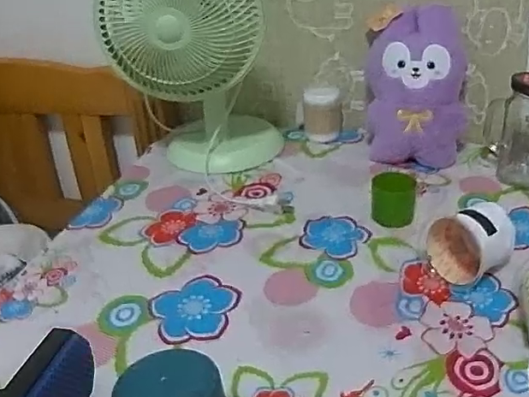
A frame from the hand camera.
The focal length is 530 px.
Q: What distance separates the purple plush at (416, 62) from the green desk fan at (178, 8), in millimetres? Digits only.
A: 317
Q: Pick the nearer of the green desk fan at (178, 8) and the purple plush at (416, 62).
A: green desk fan
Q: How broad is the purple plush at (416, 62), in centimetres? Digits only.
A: 12.9
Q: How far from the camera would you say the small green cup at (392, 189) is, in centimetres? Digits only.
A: 61.3
